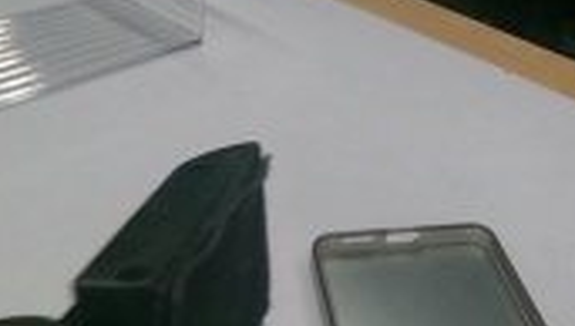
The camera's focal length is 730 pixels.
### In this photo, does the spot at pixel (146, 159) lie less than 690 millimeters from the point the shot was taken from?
Yes

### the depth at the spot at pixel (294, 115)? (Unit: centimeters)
39.3

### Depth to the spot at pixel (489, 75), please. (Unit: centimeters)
44.3

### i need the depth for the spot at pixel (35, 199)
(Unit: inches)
12.9

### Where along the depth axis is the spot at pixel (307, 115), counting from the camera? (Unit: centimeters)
39.4

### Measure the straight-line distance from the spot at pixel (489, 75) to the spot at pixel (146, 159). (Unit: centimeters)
21.5

